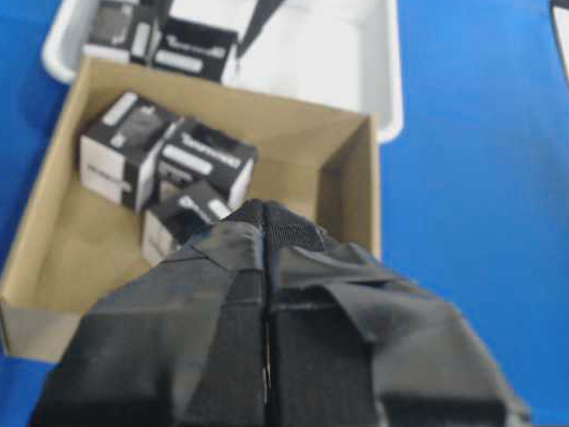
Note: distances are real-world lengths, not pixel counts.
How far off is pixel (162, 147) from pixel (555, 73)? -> ~45 cm
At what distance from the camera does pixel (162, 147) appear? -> ~49 cm
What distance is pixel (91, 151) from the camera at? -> ~48 cm
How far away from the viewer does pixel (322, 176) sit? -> ~57 cm
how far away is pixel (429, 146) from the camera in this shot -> ~62 cm
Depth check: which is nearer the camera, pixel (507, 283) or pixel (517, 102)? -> pixel (507, 283)
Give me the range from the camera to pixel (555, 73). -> ~72 cm
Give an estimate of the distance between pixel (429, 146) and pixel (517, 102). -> ~13 cm
